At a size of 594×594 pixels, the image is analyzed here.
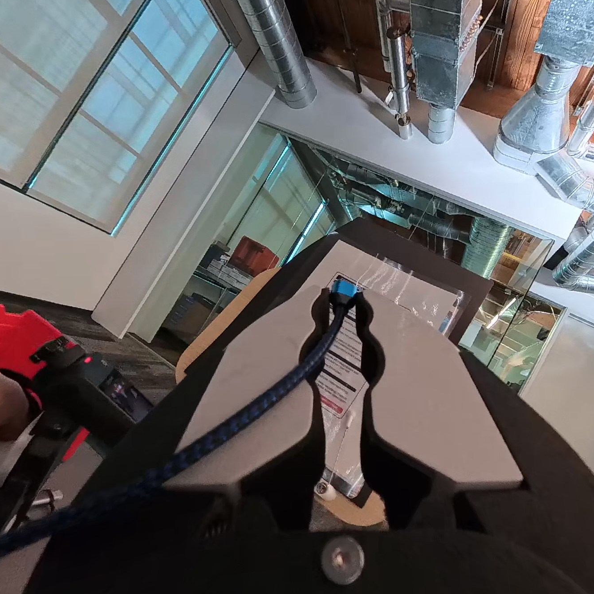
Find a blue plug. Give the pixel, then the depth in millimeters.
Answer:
[343,294], 133 millimeters

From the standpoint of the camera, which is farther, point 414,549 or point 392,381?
point 392,381

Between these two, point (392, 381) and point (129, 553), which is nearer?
point (129, 553)

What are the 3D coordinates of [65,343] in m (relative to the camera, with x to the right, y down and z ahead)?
(-0.143, 0.031, 0.253)

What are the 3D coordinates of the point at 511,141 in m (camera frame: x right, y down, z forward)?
(1.547, -1.096, 2.391)

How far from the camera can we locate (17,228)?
284.8 centimetres

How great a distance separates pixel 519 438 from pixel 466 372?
0.02 meters

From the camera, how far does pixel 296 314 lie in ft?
0.36

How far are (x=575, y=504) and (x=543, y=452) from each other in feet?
0.03

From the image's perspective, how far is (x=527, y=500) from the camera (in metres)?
0.06

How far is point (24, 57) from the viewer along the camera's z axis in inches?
99.35

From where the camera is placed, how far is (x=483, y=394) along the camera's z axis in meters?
0.08

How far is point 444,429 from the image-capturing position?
0.07 meters

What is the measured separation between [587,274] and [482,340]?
1.87 m

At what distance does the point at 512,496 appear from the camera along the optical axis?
0.183 ft

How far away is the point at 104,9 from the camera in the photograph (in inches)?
106.80

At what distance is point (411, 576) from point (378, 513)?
39.3 cm
